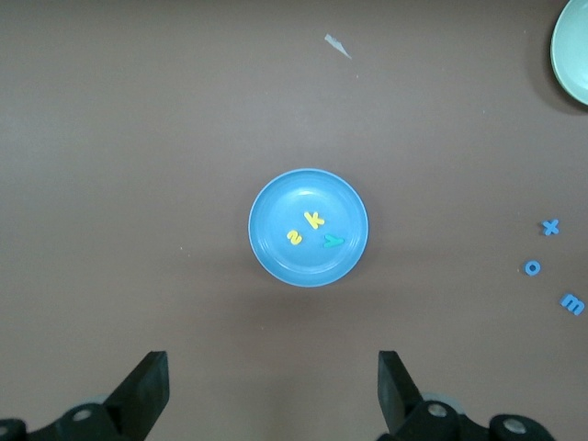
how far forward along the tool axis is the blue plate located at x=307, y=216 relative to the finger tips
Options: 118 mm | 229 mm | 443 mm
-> 443 mm
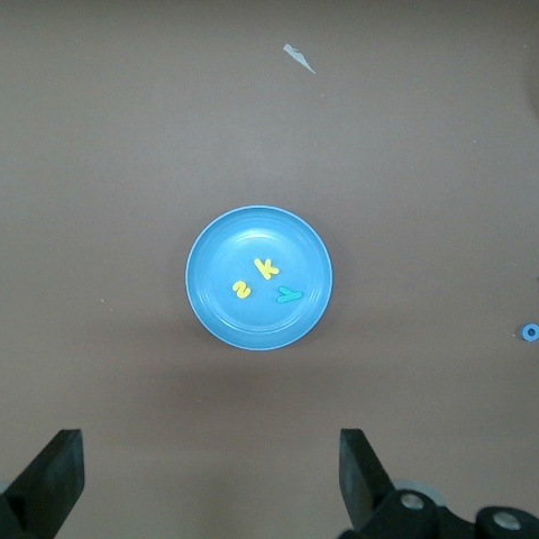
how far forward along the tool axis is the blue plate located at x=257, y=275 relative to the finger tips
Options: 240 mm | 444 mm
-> 444 mm
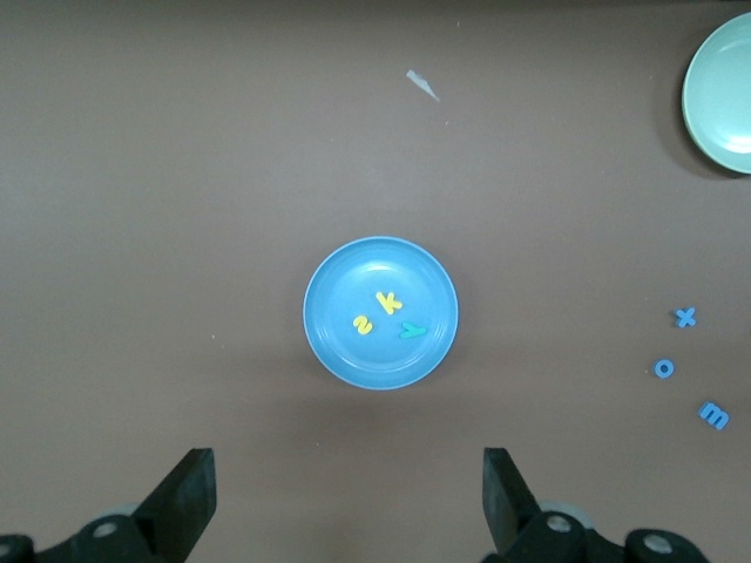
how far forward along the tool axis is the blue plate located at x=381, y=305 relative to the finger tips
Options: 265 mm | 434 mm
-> 434 mm
